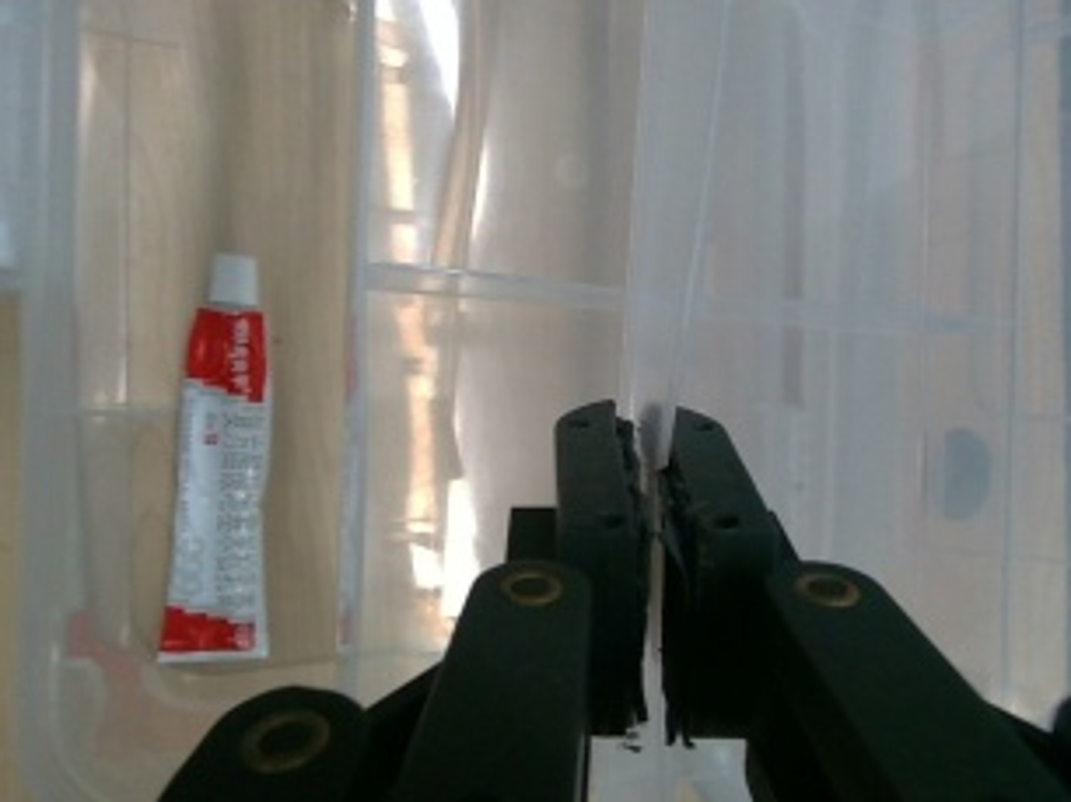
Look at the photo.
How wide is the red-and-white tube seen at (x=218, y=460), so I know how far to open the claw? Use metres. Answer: 0.03
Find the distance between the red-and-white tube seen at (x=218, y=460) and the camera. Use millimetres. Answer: 241
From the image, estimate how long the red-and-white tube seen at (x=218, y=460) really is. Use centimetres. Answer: 13
